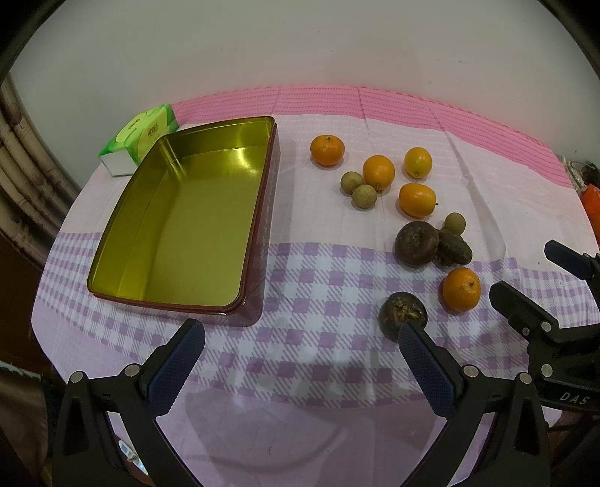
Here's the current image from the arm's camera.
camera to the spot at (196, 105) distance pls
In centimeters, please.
Looks like 39.5 cm.

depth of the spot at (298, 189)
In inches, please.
Estimated at 9.6 in.

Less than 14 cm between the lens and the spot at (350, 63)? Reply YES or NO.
NO.

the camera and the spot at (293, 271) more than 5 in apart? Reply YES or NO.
YES.

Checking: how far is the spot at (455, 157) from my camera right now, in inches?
Close to 10.4 in.

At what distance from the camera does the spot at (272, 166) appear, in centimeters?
The depth is 21.7 cm.

